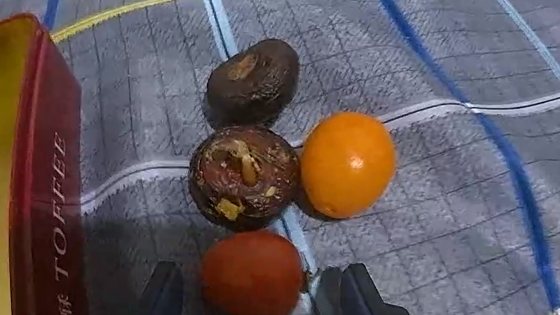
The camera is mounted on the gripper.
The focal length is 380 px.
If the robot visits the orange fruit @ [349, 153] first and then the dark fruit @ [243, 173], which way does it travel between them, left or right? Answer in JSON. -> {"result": "left"}
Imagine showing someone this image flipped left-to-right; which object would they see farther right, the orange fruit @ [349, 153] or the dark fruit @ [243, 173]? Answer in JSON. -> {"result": "the dark fruit"}
